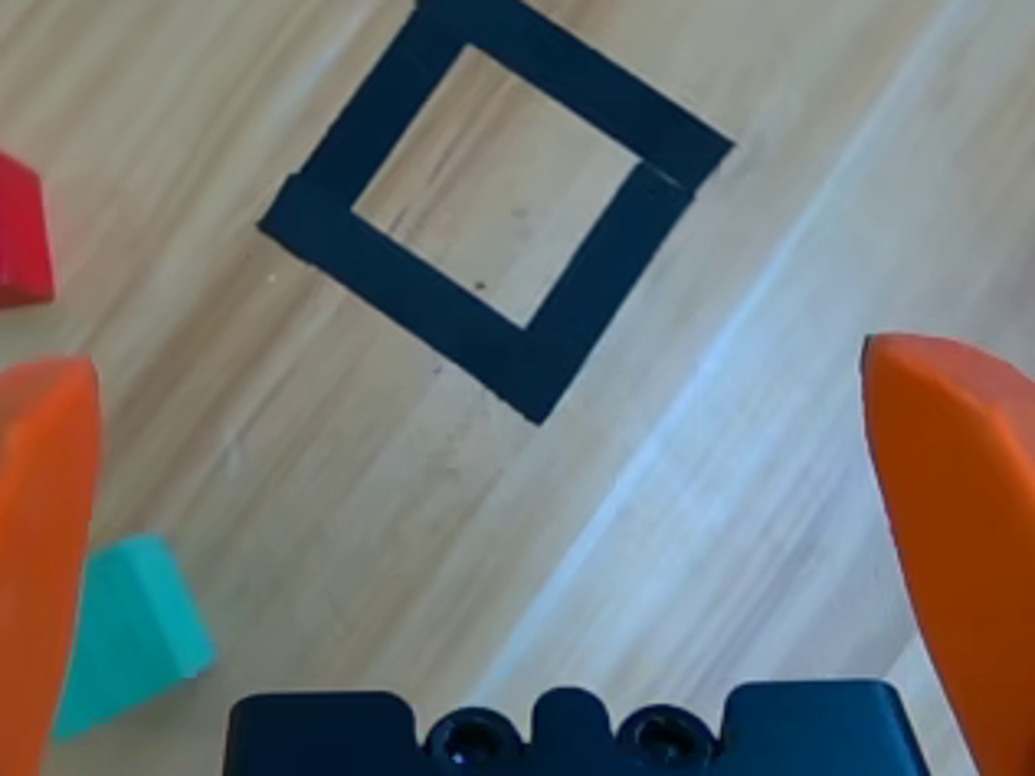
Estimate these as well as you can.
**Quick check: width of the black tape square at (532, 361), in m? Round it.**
0.10 meters.

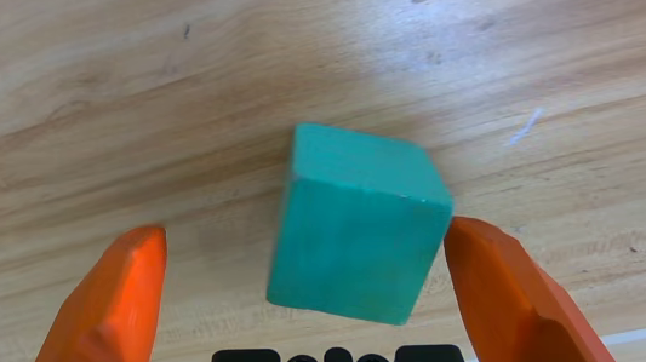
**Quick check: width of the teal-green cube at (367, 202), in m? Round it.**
0.04 meters.

